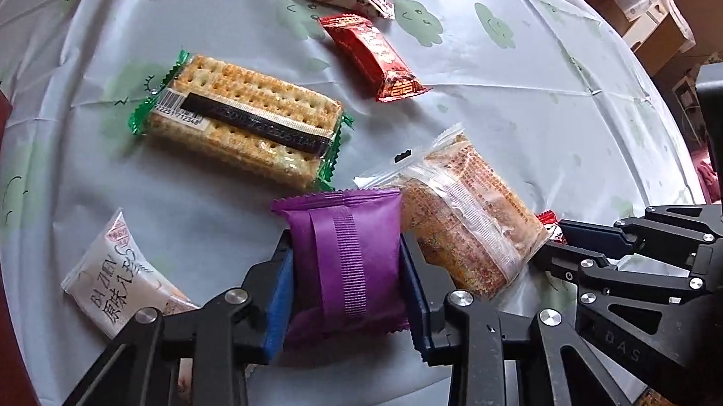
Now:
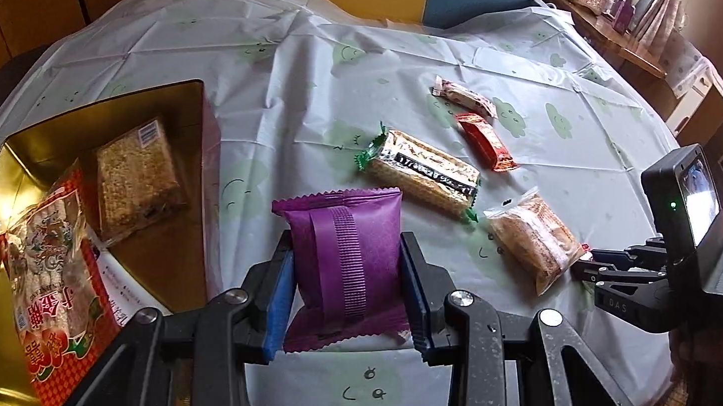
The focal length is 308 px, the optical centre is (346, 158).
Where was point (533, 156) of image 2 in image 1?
[456, 72]
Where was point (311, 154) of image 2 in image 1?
[83, 122]
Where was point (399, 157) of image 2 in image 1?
[192, 100]
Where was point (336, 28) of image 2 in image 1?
out of view
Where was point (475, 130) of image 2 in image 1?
[350, 37]
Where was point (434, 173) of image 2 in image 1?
[251, 119]
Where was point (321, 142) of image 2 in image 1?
[99, 99]
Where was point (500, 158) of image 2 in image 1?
[391, 78]
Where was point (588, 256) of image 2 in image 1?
[555, 233]
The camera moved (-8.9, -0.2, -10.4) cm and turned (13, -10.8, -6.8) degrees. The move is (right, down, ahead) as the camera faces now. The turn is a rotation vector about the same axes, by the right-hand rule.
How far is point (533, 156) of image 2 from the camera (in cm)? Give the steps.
In image 1: (456, 72)
Lens distortion: too large to triangulate
Depth ≈ 30.2 cm
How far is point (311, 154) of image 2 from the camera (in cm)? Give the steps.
In image 1: (83, 122)
Lens distortion: too large to triangulate
Depth ≈ 25.8 cm
